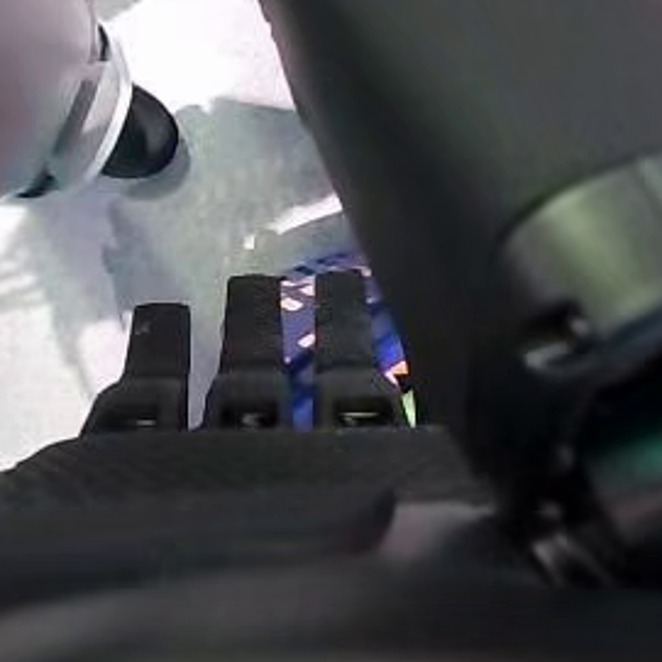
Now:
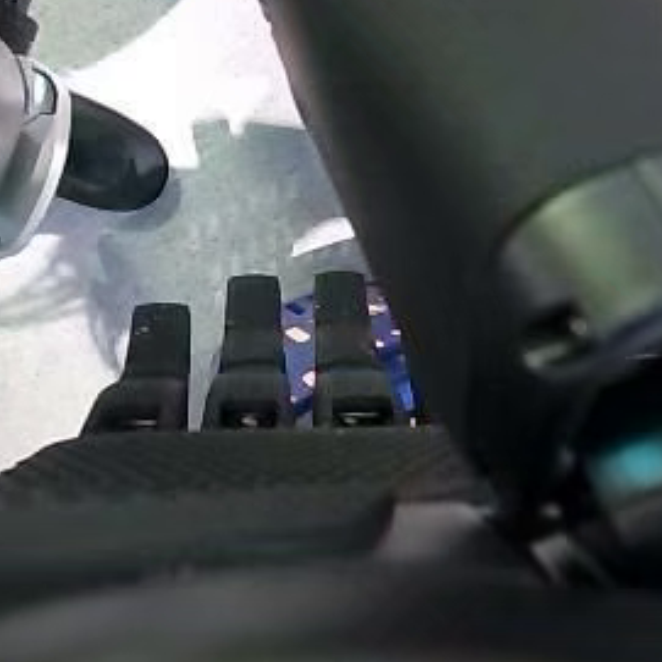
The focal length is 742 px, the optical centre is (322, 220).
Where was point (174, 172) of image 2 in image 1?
[183, 138]
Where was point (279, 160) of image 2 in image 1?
[285, 130]
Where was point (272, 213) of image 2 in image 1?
[279, 181]
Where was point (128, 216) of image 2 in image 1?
[137, 182]
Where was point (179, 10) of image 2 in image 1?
out of view
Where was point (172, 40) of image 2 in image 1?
[181, 7]
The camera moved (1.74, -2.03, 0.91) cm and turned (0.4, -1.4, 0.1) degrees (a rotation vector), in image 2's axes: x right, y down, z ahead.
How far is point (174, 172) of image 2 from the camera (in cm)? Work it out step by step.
Same point in image 1: (183, 138)
Lens distortion: small
With the camera's turn undone = (183, 138) rotated by (-0.4, 1.4, -0.1) degrees = (202, 144)
Parallax in x = 202 - 174 = 28 px
Pixels from centre = 202 - 322 = -120 px
Depth = (focal length * move right - pixels from centre * move ahead) / parallax = (742 * 1.74 - (-120) * 0.91) / 28 = (1291.08 - (-109.2)) / 28 = 1400.28 / 28 = 50.0 cm
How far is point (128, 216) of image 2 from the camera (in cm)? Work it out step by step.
Same point in image 1: (137, 182)
Lens distortion: small
With the camera's turn undone = (137, 182) rotated by (-0.4, 1.4, -0.1) degrees = (156, 188)
Parallax in x = 156 - 128 = 28 px
Pixels from centre = 156 - 322 = -166 px
Depth = (focal length * move right - pixels from centre * move ahead) / parallax = (742 * 1.74 - (-166) * 0.91) / 28 = (1291.08 - (-151.06)) / 28 = 1442.14 / 28 = 51.5 cm
